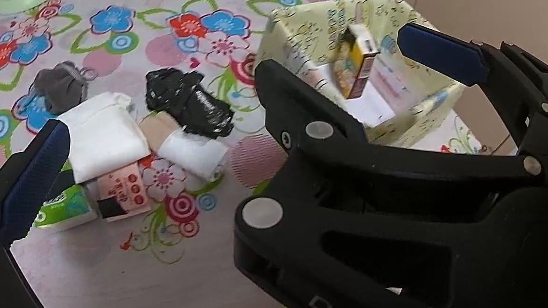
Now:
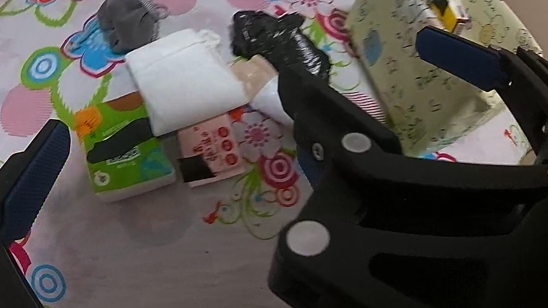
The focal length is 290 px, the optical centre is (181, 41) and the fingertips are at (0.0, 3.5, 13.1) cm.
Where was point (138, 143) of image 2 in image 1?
[65, 188]
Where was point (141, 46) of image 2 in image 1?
[70, 109]
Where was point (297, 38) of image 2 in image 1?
[198, 93]
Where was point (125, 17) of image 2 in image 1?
[54, 86]
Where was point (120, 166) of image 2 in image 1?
[53, 207]
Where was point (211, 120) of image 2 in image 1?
[122, 169]
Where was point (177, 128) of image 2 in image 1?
[94, 176]
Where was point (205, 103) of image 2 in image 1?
[115, 156]
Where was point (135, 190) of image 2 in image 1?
[65, 225]
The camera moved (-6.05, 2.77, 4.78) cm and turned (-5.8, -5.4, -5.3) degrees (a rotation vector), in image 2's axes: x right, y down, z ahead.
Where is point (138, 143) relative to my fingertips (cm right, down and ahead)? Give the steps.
Same point in image 1: (65, 188)
Lens distortion: too large to triangulate
Estimated depth ~ 18.2 cm
Right of the camera ~ -2.9 cm
Down from the camera ~ 6.7 cm
From the fingertips = (right, down, depth) - fingertips = (-2.9, 6.7, 18.2) - (0.0, 3.5, 13.1) = (-2.9, 3.2, 5.1) cm
If I closed now, would that point be between the fingertips? no
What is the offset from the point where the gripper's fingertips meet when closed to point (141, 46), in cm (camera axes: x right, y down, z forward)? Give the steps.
Same point in image 1: (70, 109)
Lens distortion: too large to triangulate
Estimated depth ~ 24.3 cm
Right of the camera = (x - centre x) * depth / focal length = (141 - 181) * 24.3 / 290 = -3.4 cm
Down from the camera = (y - centre y) * depth / focal length = (46 - 41) * 24.3 / 290 = 0.4 cm
From the fingertips = (right, down, depth) - fingertips = (-3.4, 0.4, 24.3) - (0.0, 3.5, 13.1) = (-3.4, -3.1, 11.2) cm
If I closed now, would that point be between the fingertips? no
